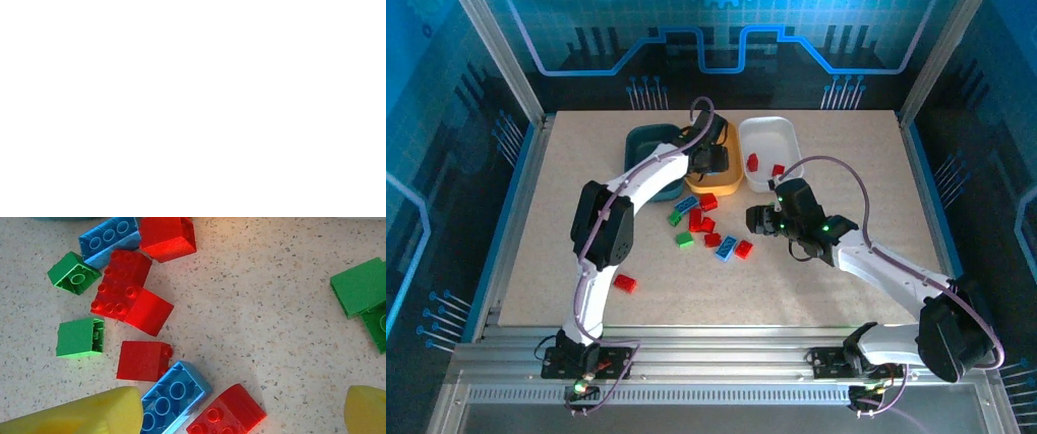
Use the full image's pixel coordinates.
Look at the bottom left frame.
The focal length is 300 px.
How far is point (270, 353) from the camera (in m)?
0.231
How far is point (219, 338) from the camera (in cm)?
24.6
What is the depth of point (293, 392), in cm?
21.8
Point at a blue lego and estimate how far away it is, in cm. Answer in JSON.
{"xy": [172, 404], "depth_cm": 21.8}
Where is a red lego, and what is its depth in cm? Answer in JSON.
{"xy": [225, 422], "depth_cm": 20.5}
